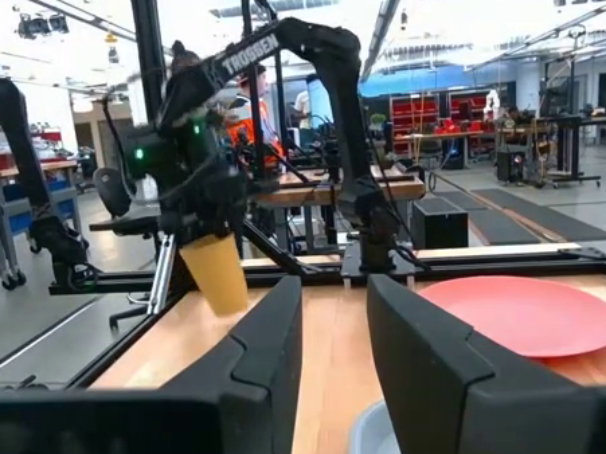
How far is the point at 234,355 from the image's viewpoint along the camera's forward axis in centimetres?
6.5

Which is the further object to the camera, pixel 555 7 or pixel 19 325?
pixel 555 7

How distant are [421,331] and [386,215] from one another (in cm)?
68.2

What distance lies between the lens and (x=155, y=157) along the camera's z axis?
0.585 meters

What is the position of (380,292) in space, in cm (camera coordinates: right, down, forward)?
(1.7, 1.4, 9.6)

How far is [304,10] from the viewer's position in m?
4.809

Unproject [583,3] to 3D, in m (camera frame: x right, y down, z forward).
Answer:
(3.422, -2.726, 5.241)

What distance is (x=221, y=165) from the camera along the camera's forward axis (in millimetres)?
598

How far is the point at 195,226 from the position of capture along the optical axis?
1.998ft

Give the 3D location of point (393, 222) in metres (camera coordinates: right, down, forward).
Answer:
(0.155, -0.009, 0.755)

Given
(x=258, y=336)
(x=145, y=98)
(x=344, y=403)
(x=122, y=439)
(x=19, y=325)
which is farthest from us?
(x=19, y=325)

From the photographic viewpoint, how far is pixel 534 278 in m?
0.658

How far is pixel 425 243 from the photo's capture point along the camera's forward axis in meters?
2.512

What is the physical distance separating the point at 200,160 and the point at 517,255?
22.83 inches

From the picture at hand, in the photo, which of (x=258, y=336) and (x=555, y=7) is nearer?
(x=258, y=336)

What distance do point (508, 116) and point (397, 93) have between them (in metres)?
1.426

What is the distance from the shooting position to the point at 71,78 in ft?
16.294

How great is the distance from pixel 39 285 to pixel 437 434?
427.6cm

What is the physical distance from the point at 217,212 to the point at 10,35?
5559 mm

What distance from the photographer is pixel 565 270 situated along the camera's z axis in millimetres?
723

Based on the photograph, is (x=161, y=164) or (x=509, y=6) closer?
(x=161, y=164)

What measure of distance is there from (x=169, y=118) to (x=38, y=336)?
8.108 ft

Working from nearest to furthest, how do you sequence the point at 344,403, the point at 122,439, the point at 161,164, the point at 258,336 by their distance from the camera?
the point at 122,439, the point at 258,336, the point at 344,403, the point at 161,164
